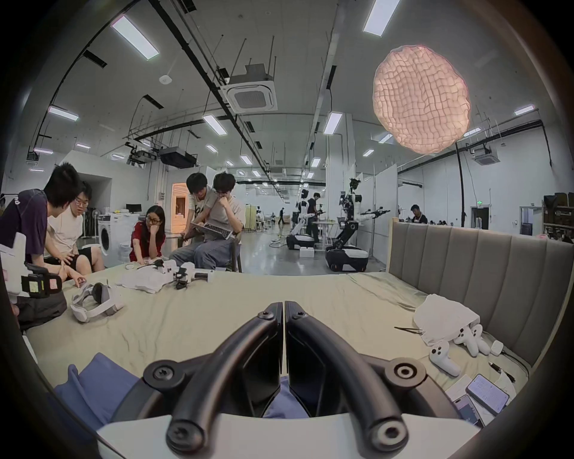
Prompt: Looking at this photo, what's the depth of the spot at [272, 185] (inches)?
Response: 302 in or so.

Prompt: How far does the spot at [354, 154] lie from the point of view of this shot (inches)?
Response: Somewhere near 224 in.

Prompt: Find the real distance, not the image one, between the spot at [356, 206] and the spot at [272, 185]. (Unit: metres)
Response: My estimate is 5.75 m.

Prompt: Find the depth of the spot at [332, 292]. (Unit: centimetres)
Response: Depth: 79 cm.

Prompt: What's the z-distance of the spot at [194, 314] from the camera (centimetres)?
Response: About 52 cm.

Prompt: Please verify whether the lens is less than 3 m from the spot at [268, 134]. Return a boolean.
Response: False

